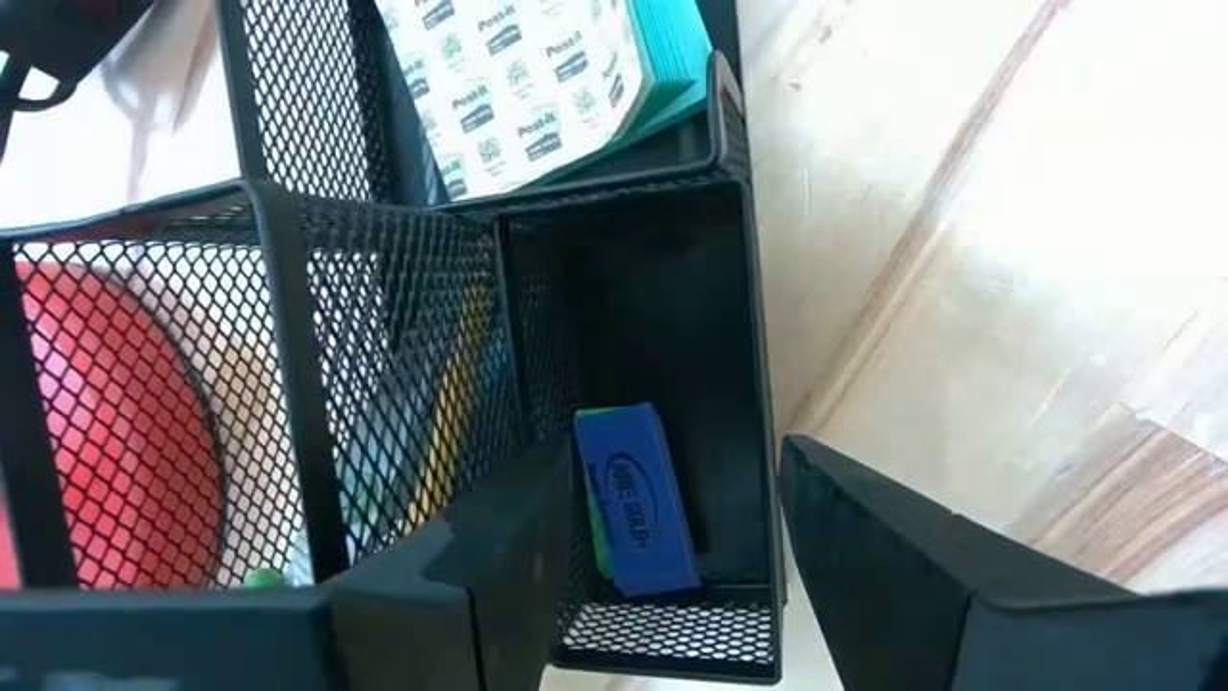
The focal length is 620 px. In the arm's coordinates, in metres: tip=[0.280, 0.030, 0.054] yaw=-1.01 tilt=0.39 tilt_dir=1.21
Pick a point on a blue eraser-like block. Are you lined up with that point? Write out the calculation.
Blue eraser-like block: pixel (637, 501)
Spot straight below the gripper: (708, 417)
Offset right in the image ≈ -0.016 m
Offset up in the image ≈ -0.020 m
Image right, in the arm's axes = (cos(yaw), sin(yaw)) = (cos(-1.01), sin(-1.01)) = (0.532, -0.847)
Image up, in the arm's axes = (-sin(yaw), cos(yaw)) = (0.847, 0.532)
Move = offset right × image right + offset up × image up = -0.016 × (0.532, -0.847) + (-0.020) × (0.847, 0.532) = (-0.025, 0.003) m
New position = tip + move = (0.280, 0.030) + (-0.025, 0.003) = (0.255, 0.033) m
Distance to move = √((-0.025)² + 0.003²) = 0.025 m
Lined up (within 0.02 m)? 0.025 ≥ 0.02, so no
